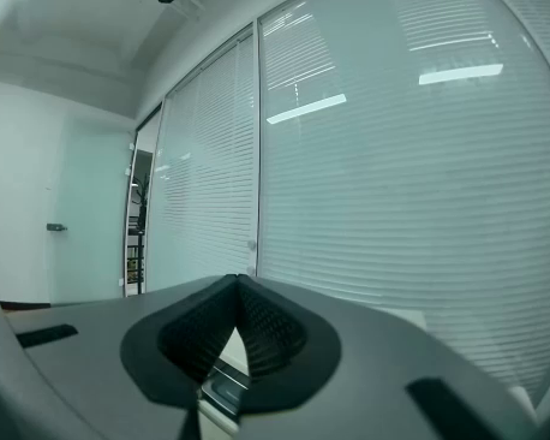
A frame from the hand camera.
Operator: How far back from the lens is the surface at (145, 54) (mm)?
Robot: Estimated at 1389 mm.
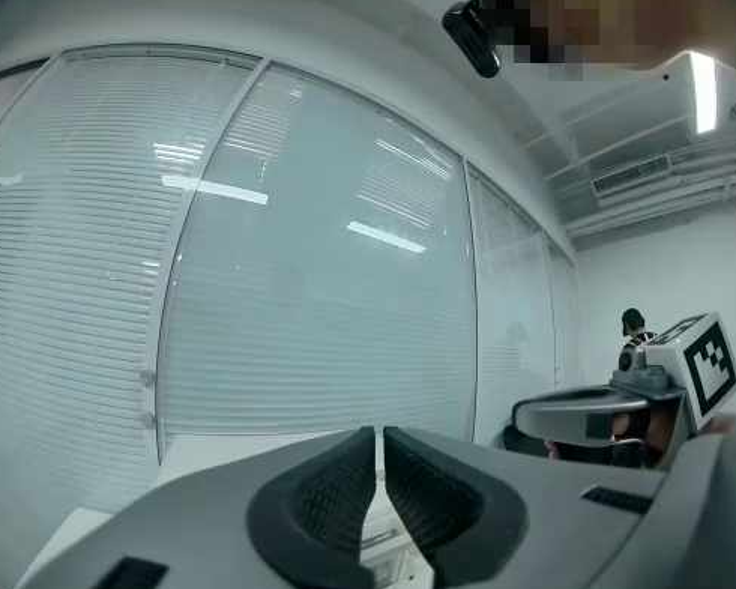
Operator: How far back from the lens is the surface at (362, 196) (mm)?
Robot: Estimated at 749 mm.
